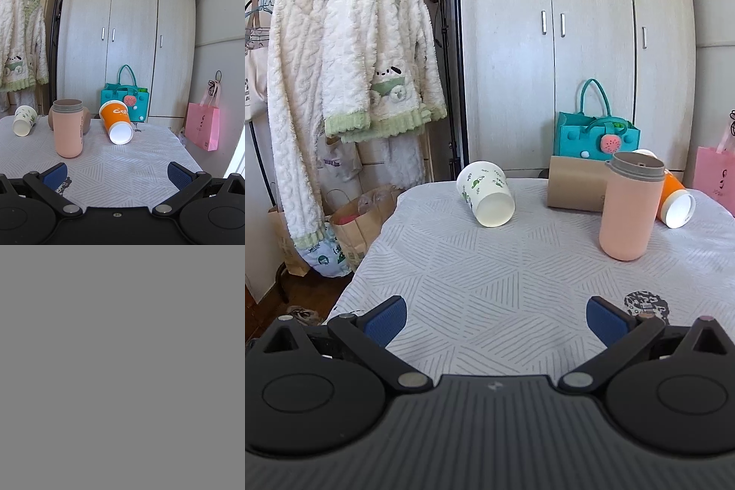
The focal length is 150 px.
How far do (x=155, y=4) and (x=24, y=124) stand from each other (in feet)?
3.817

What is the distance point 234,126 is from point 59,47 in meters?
1.184

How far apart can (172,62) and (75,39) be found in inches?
28.26

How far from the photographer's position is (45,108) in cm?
122.0

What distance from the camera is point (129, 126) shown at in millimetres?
371

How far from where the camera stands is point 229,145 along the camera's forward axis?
0.718 m

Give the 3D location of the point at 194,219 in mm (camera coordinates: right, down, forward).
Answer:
(28, 36, 46)

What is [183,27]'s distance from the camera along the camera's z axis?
0.995m

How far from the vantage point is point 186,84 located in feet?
3.841

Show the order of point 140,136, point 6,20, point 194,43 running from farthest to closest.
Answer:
point 194,43 → point 6,20 → point 140,136

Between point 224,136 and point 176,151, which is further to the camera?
point 224,136

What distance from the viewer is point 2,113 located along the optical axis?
111.3cm

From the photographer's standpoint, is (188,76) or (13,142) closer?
(13,142)

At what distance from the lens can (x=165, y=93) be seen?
116.8cm

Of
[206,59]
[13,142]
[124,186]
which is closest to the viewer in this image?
[124,186]

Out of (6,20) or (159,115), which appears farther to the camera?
(159,115)

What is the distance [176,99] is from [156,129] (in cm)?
80.0

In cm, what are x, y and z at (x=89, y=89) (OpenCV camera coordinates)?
(-23.0, -23.5, 106.9)

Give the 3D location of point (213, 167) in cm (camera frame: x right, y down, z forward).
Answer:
(57.1, 27.0, 82.8)

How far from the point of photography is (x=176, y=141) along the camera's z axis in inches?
17.20

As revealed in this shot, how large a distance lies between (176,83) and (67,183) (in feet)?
3.703

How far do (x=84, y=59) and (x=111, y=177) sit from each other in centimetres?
93.3

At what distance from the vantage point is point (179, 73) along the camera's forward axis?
112.9cm
